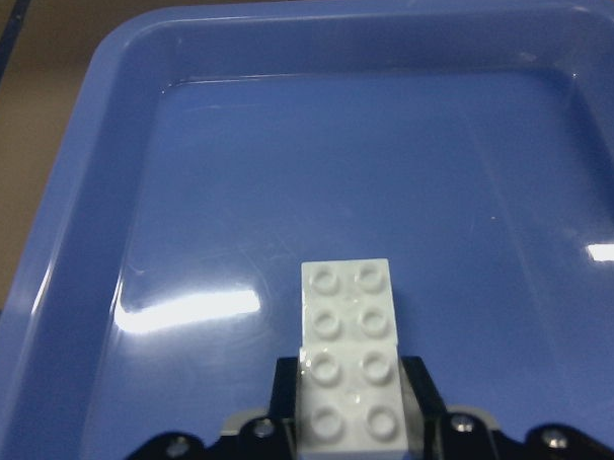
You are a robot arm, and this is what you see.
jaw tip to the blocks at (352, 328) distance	20 millimetres
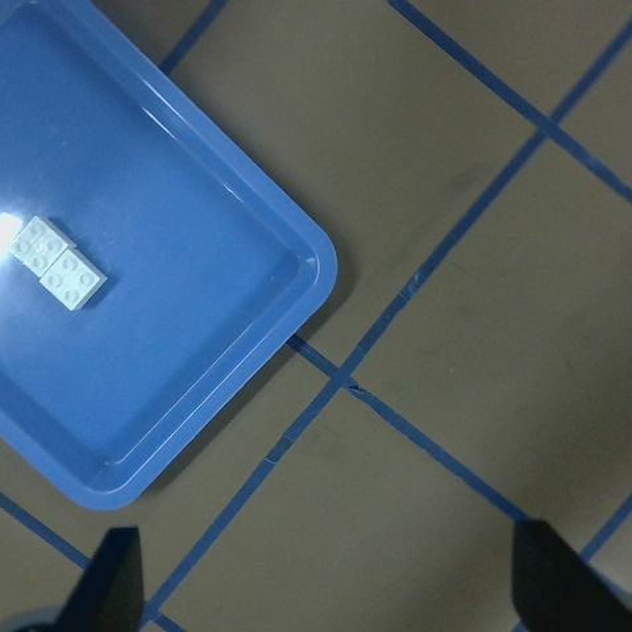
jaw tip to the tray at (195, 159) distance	347 millimetres
